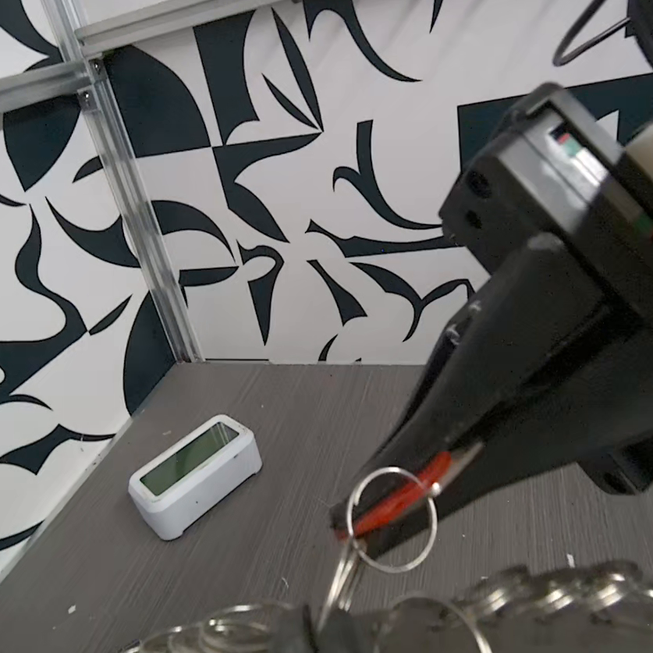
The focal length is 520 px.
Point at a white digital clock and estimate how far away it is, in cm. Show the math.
Pixel: (213, 459)
Endpoints: (143, 515), (247, 430)
Span in pixels = √((247 − 143)² + (515 − 430)²) = 134 px
True span ≈ 13.6 cm
Depth = focal length × true span / span in pixels = 520 × 13.6 / 134 = 52.8 cm
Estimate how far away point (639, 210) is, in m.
0.12
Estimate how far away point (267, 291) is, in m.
0.81
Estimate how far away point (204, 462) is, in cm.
56.5
